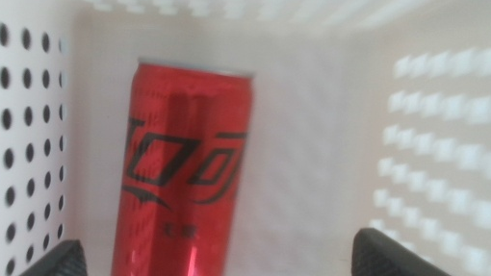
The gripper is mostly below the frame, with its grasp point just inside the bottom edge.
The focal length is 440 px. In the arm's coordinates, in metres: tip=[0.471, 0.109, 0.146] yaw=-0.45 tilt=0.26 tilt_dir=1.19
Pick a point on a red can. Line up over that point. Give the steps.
Red can: pixel (185, 189)
Where the gripper would land: (222, 206)
Gap right in the picture ≈ -0.016 m
Gap up in the picture ≈ 0.009 m
Picture right, in the arm's axes = (cos(yaw), sin(yaw)) = (cos(-0.45), sin(-0.45)) = (0.900, -0.435)
Picture up, in the arm's axes = (-sin(yaw), cos(yaw)) = (0.435, 0.900)
Move = gap right × picture right + gap up × picture up = -0.016 × (0.900, -0.435) + 0.009 × (0.435, 0.900) = (-0.010, 0.015) m
Goal = tip + move = (0.471, 0.109) + (-0.010, 0.015) = (0.461, 0.124) m
Distance to move = √((-0.010)² + 0.015²) = 0.018 m
Lined up before moving (within 0.02 m)? 0.018 < 0.02, so yes
